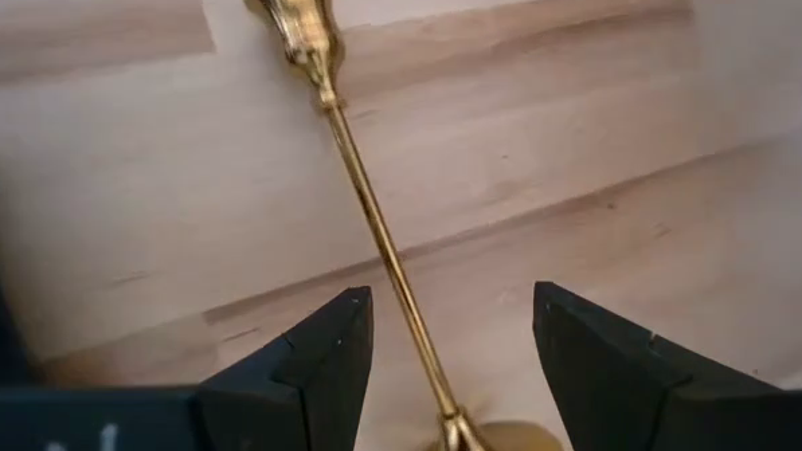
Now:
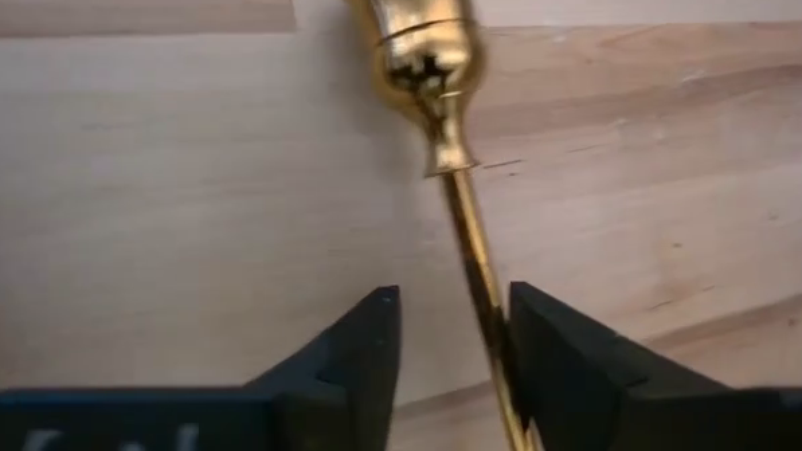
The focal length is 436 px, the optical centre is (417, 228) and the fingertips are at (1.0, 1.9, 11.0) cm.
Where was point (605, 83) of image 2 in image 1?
[426, 55]
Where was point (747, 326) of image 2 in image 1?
[575, 211]
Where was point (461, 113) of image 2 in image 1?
[332, 75]
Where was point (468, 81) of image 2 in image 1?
[333, 56]
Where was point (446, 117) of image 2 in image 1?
[323, 77]
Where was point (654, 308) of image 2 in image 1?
[497, 201]
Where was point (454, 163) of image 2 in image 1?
[330, 101]
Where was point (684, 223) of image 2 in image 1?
[507, 141]
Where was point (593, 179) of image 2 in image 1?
[432, 117]
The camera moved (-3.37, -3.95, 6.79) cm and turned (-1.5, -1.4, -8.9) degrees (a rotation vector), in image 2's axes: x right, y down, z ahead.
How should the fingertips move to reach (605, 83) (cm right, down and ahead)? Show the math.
Match in image 1: (426, 55)
Lens distortion: small
With the camera's turn undone = (426, 55) rotated by (1.5, 1.4, 8.9) degrees = (465, 46)
Parallax in x = 465 − 605 = -140 px
Pixels from centre = 465 − 417 = 48 px
Depth = (focal length × move right − pixels from centre × move ahead) / parallax = (436 × (-3.37) − 48 × 6.79) / (-140) = (-1469.32 − 325.92) / (-140) = -1795.24 / (-140) = 12.8 cm
Right of the camera = (x − centre x) × depth / focal length = (605 − 417) × 12.8 / 436 = 5.5 cm
Down from the camera = (y − centre y) × depth / focal length = (83 − 228) × 12.8 / 436 = -4.3 cm
From the fingertips = (right, down, depth) − fingertips = (5.5, -4.3, 12.8) − (1.0, 1.9, 11.0) = (4.5, -6.2, 1.8) cm
Between the fingers? no
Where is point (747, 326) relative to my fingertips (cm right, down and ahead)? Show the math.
Match in image 1: (575, 211)
Lens distortion: small
With the camera's turn undone = (575, 211) rotated by (1.5, 1.4, 8.9) degrees = (589, 225)
Parallax in x = 589 − 747 = -158 px
Pixels from centre = 589 − 417 = 172 px
Depth = (focal length × move right − pixels from centre × move ahead) / parallax = (436 × (-3.37) − 172 × 6.79) / (-158) = (-1469.32 − 1167.88) / (-158) = -2637.2 / (-158) = 16.7 cm
Right of the camera ≈ 12.8 cm
Down from the camera ≈ 3.8 cm
From the fingertips = (right, down, depth) − fingertips = (12.8, 3.8, 16.7) − (1.0, 1.9, 11.0) = (11.8, 1.9, 5.7) cm
Between the fingers? no
